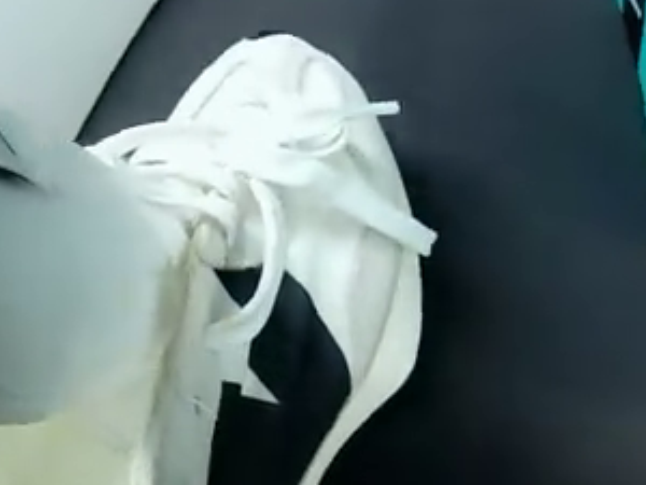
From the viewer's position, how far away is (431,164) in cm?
23.4

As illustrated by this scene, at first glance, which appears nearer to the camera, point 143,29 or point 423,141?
point 423,141

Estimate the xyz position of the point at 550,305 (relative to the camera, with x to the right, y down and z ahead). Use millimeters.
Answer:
(105, 22, 188)

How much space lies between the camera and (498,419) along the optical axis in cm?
17.3

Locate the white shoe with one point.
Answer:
(125, 326)

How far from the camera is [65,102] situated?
317 mm

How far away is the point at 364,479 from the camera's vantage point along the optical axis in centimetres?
17.4

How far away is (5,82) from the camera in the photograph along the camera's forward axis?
26.0 centimetres

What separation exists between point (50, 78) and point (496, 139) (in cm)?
31.4

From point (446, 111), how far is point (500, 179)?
0.05 m

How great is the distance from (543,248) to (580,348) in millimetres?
48

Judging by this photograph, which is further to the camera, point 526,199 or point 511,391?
point 526,199

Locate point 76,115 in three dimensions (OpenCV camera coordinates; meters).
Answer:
(-0.194, -0.115, 0.330)

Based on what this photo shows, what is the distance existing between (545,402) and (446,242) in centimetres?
8.5

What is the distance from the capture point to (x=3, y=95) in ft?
0.85

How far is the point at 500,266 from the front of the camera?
7.95 inches

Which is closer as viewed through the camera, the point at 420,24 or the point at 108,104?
the point at 420,24

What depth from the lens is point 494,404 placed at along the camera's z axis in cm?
17.6
